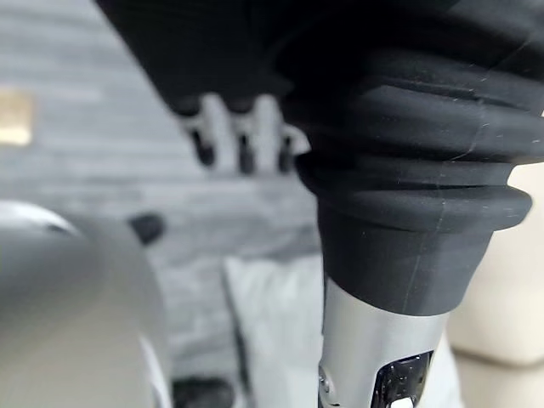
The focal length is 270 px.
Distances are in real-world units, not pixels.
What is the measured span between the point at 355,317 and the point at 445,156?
2.31 inches

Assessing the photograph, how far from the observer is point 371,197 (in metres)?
0.073

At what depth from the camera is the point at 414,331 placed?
8.8 cm

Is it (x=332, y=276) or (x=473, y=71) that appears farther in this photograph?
(x=332, y=276)

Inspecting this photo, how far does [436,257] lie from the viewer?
0.078m

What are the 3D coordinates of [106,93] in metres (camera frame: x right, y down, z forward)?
(-0.386, -0.283, 0.603)

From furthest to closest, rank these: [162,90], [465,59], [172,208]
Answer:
[172,208], [162,90], [465,59]

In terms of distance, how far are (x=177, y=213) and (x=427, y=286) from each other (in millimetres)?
588

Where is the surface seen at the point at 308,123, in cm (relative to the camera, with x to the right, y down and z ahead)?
(0.9, -2.8, 7.9)

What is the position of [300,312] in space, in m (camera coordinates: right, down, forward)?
(0.040, 0.167, 0.476)

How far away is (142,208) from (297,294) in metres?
0.382

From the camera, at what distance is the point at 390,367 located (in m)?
0.095

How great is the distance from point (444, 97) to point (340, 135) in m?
0.026

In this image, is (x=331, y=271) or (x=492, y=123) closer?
(x=492, y=123)

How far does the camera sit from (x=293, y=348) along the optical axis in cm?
49.3

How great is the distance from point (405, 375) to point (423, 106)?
89 millimetres

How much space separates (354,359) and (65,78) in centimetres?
77.7

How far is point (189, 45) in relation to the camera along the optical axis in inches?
2.79

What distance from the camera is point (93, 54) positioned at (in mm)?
605

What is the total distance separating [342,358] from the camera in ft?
0.335

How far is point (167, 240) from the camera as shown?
58.1 centimetres

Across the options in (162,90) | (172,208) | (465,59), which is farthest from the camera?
(172,208)
